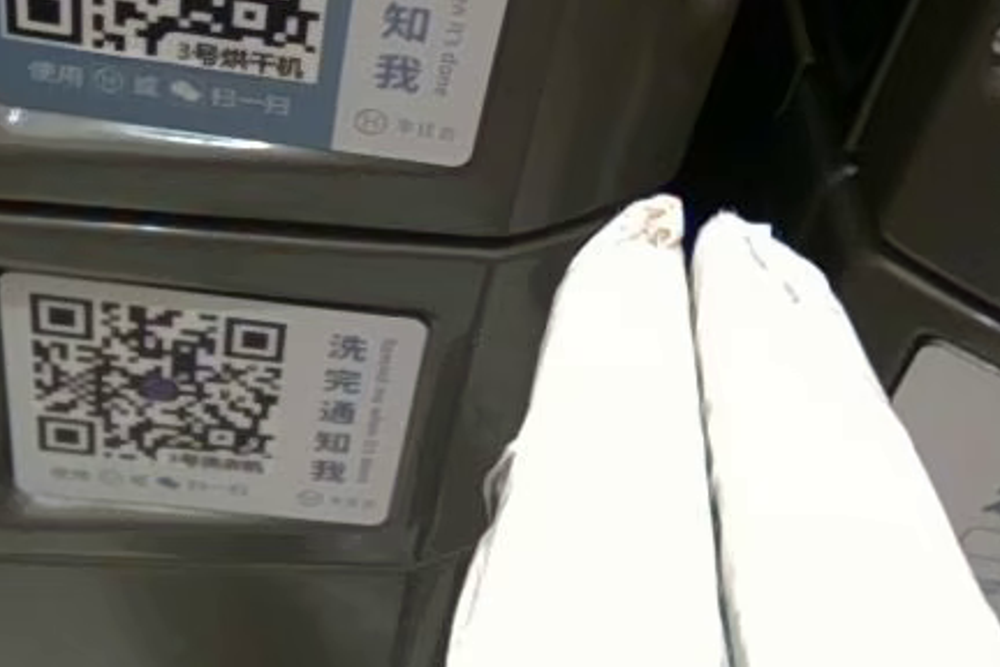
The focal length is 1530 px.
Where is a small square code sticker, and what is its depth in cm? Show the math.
Pixel: (202, 401)
Endpoints: (7, 386), (408, 422)
Span in pixels = √((408 - 7)² + (422 - 386)²) = 403 px
Real span ≈ 9.8 cm
Depth = focal length × real span / span in pixels = 1530 × 9.8 / 403 = 37.2 cm
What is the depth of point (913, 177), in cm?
35.9
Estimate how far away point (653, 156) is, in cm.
35.1
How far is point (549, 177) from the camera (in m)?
0.335
